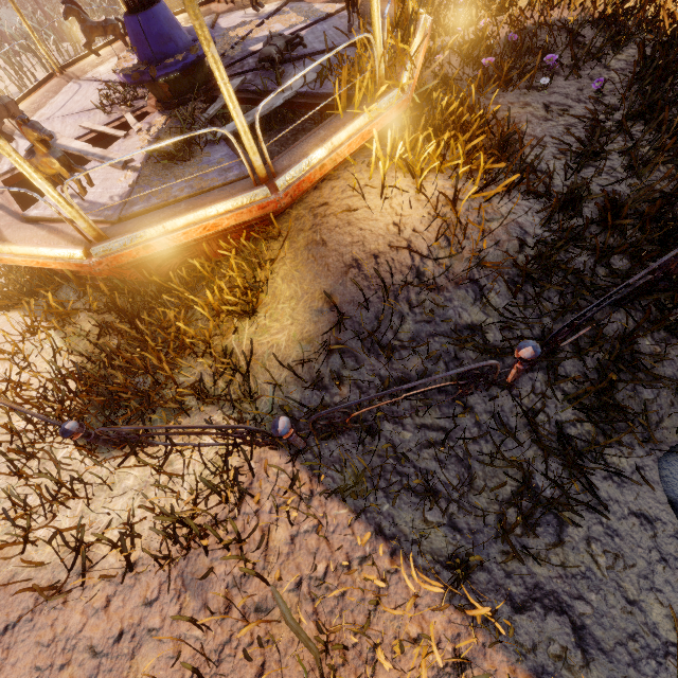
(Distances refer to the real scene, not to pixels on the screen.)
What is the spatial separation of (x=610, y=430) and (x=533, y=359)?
147 cm

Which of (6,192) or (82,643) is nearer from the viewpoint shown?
(82,643)

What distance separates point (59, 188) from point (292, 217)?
3368mm

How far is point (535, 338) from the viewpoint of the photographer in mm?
2990

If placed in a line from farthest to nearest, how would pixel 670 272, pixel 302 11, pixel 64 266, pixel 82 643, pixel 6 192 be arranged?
pixel 302 11
pixel 6 192
pixel 64 266
pixel 670 272
pixel 82 643

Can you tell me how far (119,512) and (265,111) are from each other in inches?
199

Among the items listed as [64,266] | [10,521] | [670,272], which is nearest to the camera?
[10,521]

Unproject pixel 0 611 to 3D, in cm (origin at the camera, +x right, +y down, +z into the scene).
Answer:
(-262, 211, 263)

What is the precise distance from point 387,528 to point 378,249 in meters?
2.58

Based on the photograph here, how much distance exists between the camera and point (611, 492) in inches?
118

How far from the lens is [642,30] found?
5.09 m

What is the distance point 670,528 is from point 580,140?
434 centimetres

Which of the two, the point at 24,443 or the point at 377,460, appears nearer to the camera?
the point at 377,460

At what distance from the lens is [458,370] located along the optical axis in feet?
8.45

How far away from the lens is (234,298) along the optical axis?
3.66 m

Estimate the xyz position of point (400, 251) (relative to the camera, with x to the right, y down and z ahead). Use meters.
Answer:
(0.63, -0.89, 3.44)

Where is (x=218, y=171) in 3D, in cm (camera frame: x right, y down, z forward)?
(-146, -204, 412)

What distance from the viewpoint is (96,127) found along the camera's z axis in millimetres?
5430

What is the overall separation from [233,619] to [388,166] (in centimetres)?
458

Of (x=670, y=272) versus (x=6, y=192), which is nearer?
(x=670, y=272)

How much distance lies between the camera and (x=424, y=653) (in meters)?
2.26

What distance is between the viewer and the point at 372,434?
2912mm

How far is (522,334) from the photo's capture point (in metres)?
3.25
